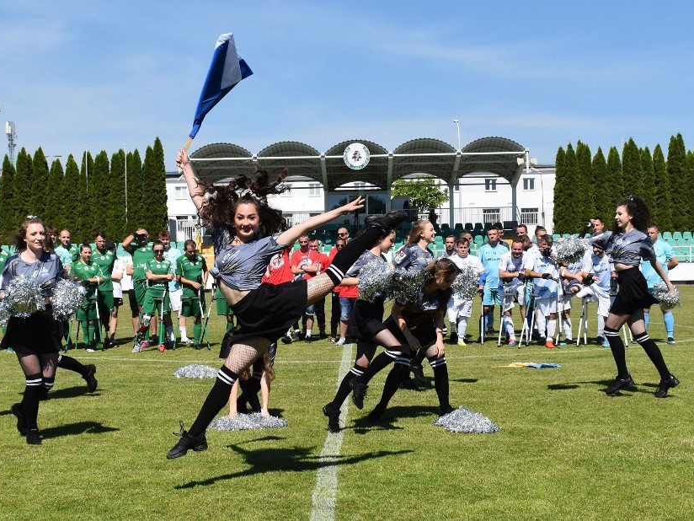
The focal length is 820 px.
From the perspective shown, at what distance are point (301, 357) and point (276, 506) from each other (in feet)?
28.0

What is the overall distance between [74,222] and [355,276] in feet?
148

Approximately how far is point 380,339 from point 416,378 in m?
3.24

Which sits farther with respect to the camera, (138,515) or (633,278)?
(633,278)

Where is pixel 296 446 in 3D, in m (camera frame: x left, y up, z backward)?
(0.42, -1.57, -6.98)

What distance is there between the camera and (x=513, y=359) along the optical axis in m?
13.0

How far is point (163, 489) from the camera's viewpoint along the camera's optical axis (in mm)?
5615

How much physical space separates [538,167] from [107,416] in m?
67.8

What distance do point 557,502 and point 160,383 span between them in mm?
6823

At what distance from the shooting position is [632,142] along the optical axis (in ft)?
161

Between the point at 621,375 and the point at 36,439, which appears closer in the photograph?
the point at 36,439

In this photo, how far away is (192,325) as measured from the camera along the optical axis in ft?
65.5

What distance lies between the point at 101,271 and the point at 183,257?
5.08ft

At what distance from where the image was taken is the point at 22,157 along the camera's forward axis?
4955 centimetres

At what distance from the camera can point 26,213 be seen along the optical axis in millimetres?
49611

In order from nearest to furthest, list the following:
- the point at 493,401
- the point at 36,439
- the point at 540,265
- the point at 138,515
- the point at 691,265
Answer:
the point at 138,515 → the point at 36,439 → the point at 493,401 → the point at 540,265 → the point at 691,265

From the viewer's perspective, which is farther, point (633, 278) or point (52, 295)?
point (633, 278)

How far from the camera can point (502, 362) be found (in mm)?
12600

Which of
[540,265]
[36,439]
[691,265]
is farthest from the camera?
[691,265]

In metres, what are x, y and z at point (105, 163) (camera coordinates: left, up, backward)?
(14.65, 5.85, -50.09)

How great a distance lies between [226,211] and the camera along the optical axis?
638cm

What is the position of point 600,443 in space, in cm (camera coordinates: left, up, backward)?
(-211, -152, -684)

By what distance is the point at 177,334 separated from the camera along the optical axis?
17.7 m
